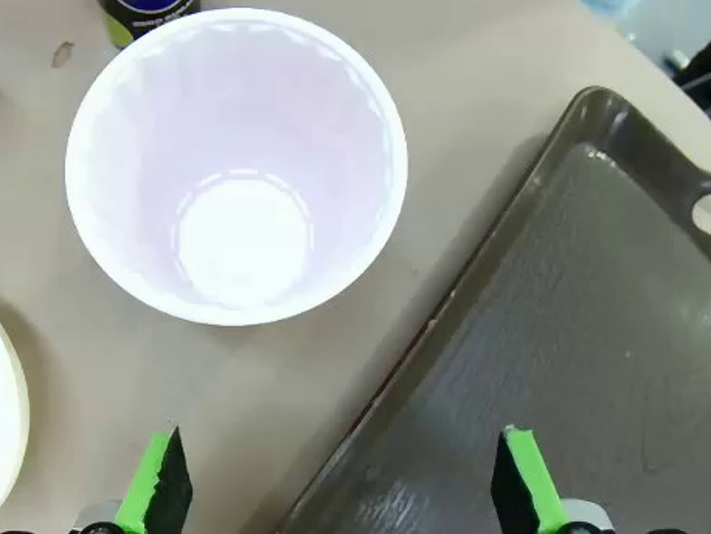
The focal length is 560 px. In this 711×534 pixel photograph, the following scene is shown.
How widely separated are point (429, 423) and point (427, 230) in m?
0.089

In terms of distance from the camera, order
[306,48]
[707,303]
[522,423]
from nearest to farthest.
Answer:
[306,48] < [522,423] < [707,303]

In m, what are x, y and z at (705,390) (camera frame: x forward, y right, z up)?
(0.275, 0.202, -0.069)

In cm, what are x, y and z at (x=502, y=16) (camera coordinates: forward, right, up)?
(30.0, 8.7, 14.6)

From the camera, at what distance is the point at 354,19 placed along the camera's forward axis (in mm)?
282

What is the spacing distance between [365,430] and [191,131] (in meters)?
0.143

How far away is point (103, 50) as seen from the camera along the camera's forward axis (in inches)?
10.14

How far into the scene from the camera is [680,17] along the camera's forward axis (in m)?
1.285

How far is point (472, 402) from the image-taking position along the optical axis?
0.251 meters

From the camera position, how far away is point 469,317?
25.9 cm

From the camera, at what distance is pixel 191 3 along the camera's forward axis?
0.790 ft

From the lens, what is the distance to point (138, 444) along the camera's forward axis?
225 mm

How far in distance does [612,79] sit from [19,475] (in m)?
0.384

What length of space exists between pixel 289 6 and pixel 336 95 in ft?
0.442

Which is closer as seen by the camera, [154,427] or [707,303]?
[154,427]

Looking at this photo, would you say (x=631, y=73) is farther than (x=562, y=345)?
Yes

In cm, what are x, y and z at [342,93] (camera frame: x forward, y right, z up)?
(17.3, -0.4, 5.5)

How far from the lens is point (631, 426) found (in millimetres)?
263

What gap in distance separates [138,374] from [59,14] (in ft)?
0.658

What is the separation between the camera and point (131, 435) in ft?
0.737

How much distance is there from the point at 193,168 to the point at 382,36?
0.128m

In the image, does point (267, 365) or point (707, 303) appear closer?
point (267, 365)

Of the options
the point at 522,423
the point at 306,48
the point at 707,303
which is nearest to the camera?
the point at 306,48
